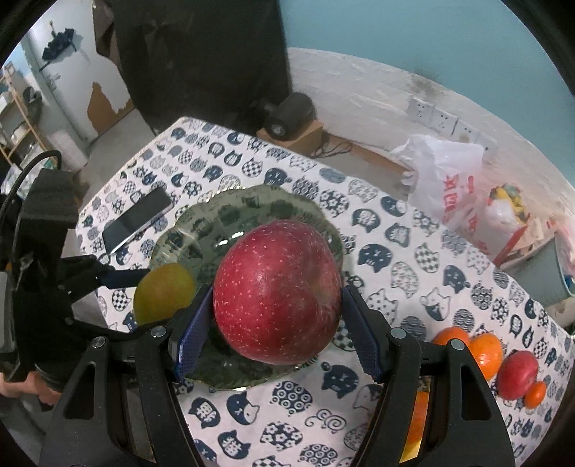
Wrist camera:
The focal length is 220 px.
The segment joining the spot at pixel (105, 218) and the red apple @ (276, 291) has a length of 46.8cm.
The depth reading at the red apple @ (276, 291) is 8.2cm.
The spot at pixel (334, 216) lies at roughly 28.8cm from the camera.
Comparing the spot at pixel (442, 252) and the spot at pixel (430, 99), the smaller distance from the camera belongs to the spot at pixel (442, 252).
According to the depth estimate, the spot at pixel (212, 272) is 28.7cm from the camera.
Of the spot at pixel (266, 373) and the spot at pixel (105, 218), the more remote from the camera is the spot at pixel (105, 218).
